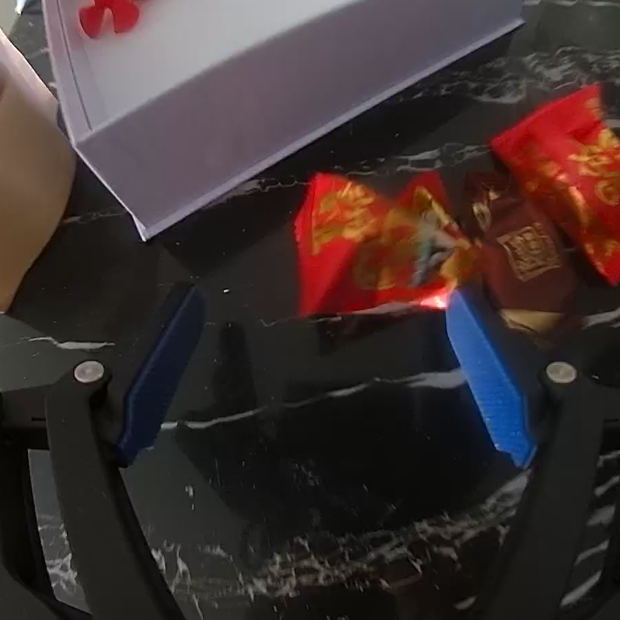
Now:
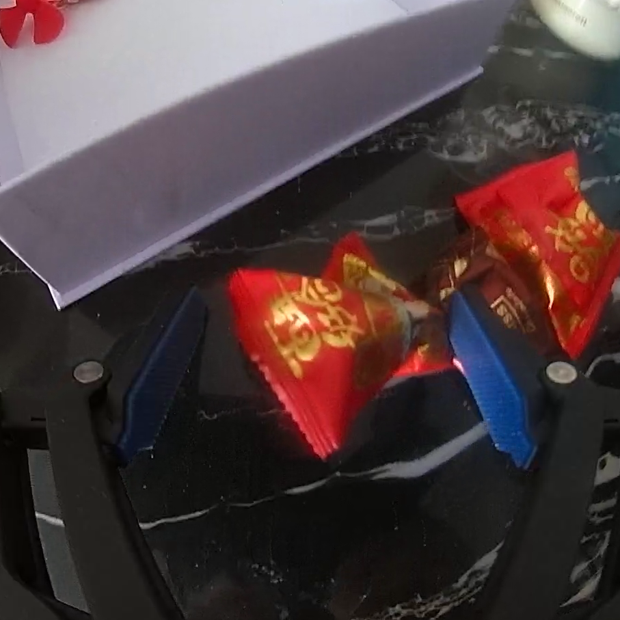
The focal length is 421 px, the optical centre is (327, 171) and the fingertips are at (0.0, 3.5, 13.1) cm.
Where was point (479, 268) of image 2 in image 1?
[510, 194]
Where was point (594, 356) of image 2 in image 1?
out of view
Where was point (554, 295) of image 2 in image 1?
[586, 219]
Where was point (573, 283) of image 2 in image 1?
[603, 206]
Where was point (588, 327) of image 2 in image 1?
out of view
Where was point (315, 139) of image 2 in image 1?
[365, 87]
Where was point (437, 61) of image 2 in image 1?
[472, 12]
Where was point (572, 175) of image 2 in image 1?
[595, 106]
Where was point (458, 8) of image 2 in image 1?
out of view
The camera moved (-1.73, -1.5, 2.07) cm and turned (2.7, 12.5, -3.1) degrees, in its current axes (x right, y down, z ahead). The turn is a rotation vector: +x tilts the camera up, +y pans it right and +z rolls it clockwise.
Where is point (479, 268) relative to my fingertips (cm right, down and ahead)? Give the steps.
Match in image 1: (510, 194)
Lens distortion: noticeable, but triangulation still works here
Without the rotation = (510, 194) rotated by (-2.7, -12.5, 3.1) degrees = (407, 219)
Shift in x = 407 - 479 = -72 px
Pixels from centre = 407 - 327 = 80 px
Depth = (focal length × move right - pixels from centre × move ahead) / shift = (421 × (-1.73) - 80 × 2.07) / (-72) = (-728.33 - 165.6) / (-72) = -893.93 / (-72) = 12.4 cm
Right of the camera ≈ 4.8 cm
Down from the camera ≈ 3.1 cm
From the fingertips = (right, down, depth) - fingertips = (4.8, 3.1, 12.4) - (0.0, 3.5, 13.1) = (4.8, -0.4, -0.7) cm
Would closing now pinch that exact spot? maybe
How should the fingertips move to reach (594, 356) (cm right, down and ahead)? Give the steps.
Match in image 1: out of view, so can't triangulate
Depth by eye ≈ 13.0 cm
Right of the camera ≈ 10.6 cm
Down from the camera ≈ 7.3 cm
From the fingertips = (right, down, depth) - fingertips = (10.6, 7.3, 13.0) - (0.0, 3.5, 13.1) = (10.6, 3.8, -0.1) cm
Would closing now pinch that exact spot? no
